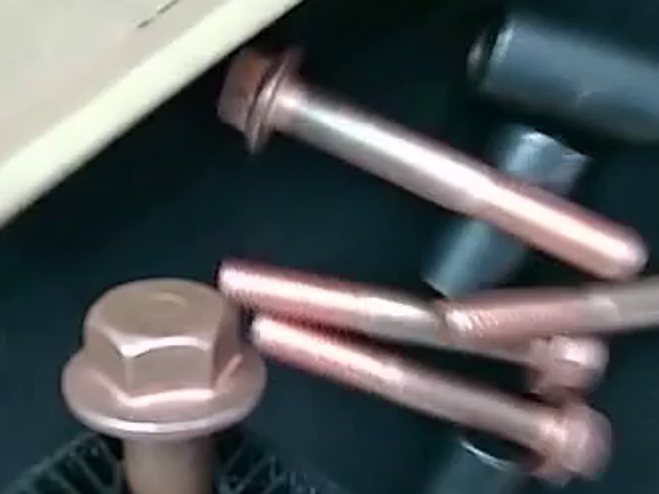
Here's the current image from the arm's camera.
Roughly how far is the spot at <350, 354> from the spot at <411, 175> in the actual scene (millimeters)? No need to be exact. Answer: about 41 millimetres
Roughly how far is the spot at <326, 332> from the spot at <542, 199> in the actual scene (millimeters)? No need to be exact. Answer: about 51 millimetres
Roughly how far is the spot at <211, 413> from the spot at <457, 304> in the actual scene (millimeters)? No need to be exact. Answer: about 92 millimetres
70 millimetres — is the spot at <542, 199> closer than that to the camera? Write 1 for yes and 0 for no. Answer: 0
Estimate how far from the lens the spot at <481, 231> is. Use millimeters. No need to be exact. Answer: about 185 millimetres
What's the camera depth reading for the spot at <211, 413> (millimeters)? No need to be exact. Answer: about 106 millimetres
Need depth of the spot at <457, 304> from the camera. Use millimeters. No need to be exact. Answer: about 188 millimetres
